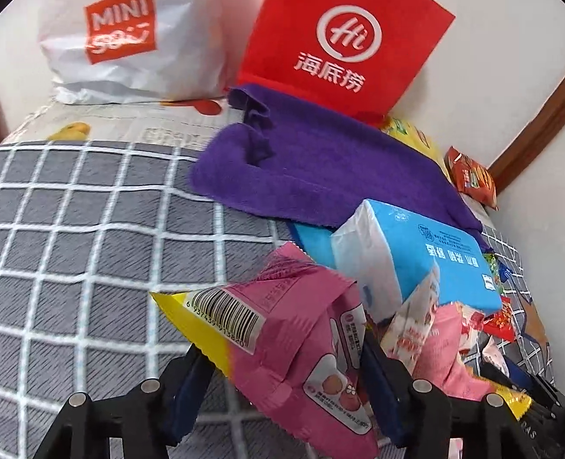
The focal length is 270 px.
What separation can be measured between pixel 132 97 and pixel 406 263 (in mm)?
349

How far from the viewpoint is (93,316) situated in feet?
0.384

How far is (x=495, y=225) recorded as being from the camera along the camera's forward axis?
57.9 centimetres

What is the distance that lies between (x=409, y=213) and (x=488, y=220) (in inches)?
18.42

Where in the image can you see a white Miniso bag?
[126, 34]

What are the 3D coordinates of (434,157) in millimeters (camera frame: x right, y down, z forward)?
(287, -147, 436)

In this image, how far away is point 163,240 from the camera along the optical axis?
0.543ft

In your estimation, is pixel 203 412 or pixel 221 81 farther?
pixel 221 81

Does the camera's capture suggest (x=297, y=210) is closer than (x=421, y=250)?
No

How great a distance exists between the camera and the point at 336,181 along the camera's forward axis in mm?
285

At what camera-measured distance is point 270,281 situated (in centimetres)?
9.6

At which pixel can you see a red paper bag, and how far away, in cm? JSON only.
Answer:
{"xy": [347, 43], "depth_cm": 27.8}

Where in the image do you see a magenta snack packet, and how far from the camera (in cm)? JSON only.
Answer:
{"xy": [303, 346], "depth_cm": 7.5}

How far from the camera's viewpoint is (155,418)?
0.056 metres

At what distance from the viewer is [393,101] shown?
33.8 cm

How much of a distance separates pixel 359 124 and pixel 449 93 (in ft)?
0.896

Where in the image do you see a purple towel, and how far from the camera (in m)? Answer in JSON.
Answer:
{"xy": [325, 168], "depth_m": 0.293}

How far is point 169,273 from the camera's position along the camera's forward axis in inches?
6.03

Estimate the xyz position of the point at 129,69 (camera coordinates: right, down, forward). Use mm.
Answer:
(-176, -194, 232)

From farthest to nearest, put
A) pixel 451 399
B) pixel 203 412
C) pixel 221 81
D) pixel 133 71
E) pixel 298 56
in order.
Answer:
1. pixel 221 81
2. pixel 298 56
3. pixel 133 71
4. pixel 203 412
5. pixel 451 399

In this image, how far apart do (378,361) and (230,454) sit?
89mm
